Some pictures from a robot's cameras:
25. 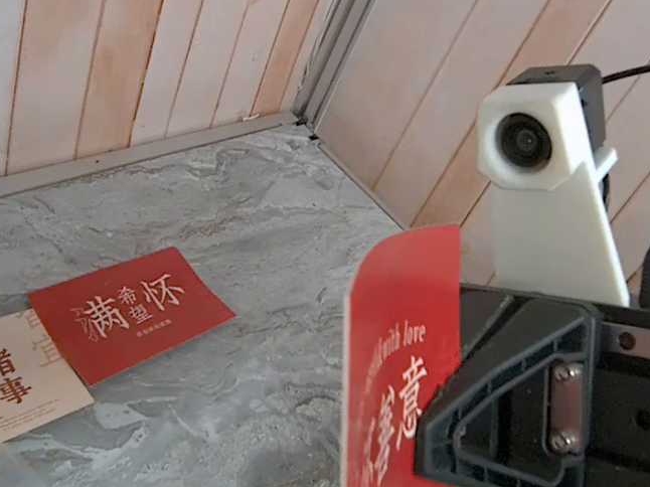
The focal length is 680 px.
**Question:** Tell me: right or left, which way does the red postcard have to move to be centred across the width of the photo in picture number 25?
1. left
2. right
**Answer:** 2

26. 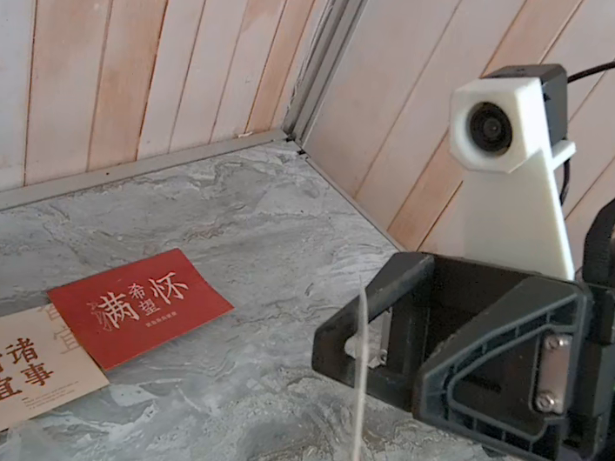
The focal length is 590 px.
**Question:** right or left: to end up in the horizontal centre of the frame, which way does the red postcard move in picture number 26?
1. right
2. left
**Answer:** 1

